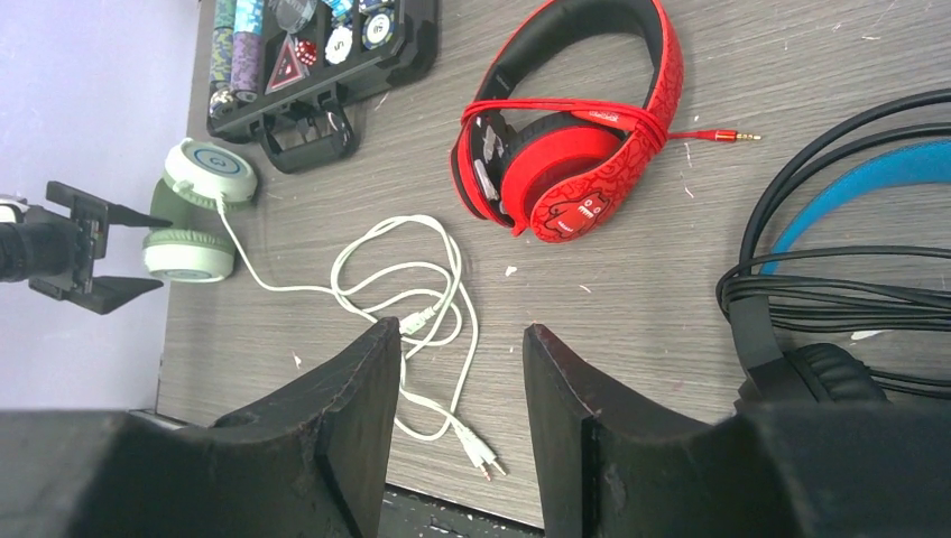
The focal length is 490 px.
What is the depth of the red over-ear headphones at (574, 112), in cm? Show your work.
True span ≈ 16.2 cm
Endpoints: (456, 184), (679, 49)
Apparent span = √((679 - 456)² + (184 - 49)²) = 261 px
Distance = focal length · true span / apparent span = 490 · 16.2 / 261 = 30.4 cm
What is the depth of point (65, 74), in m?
0.69
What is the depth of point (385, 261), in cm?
47.4
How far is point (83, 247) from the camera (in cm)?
50.2
